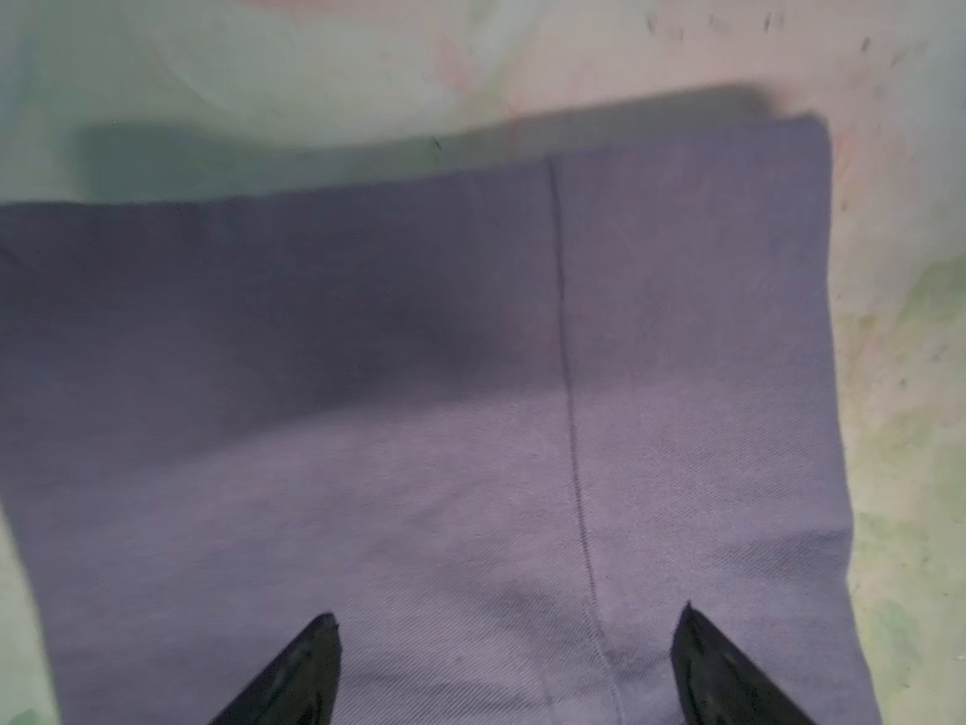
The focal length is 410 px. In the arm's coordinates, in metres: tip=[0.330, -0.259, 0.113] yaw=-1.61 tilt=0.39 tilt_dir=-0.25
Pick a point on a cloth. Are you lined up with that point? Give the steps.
Cloth: at (538, 497)
Spot straight below the gripper: (495, 500)
Gap right in the picture ≈ 0.017 m
Gap up in the picture ≈ 0.001 m
Picture right, in the arm's axes = (cos(yaw), sin(yaw)) = (cos(-1.61), sin(-1.61)) = (-0.039, -0.999)
Picture up, in the arm's axes = (-sin(yaw), cos(yaw)) = (0.999, -0.039)
Move = gap right × picture right + gap up × picture up = 0.017 × (-0.039, -0.999) + 0.001 × (0.999, -0.039) = (0.000, -0.017) m
Target = tip + move = (0.330, -0.259) + (0.000, -0.017) = (0.330, -0.276) m
Length of the move = √(0.000² + (-0.017)²) = 0.017 m
Lined up (within 0.02 m)? 0.017 < 0.02, so yes
